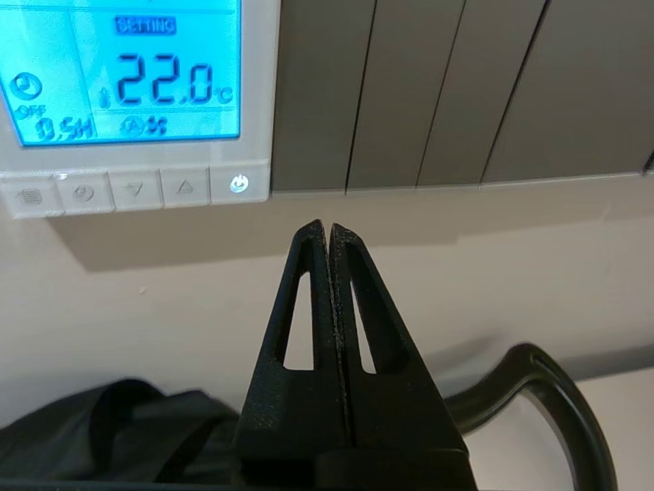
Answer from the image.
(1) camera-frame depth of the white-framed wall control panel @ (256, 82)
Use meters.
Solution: I'd say 0.133 m.
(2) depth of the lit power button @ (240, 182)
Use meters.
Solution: I'd say 0.152 m.
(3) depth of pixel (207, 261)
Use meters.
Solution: I'd say 0.194 m.
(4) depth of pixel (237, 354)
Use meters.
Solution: I'd say 0.244 m.
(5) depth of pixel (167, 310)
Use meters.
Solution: I'd say 0.208 m.
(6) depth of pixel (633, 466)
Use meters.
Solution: I'd say 0.293 m.
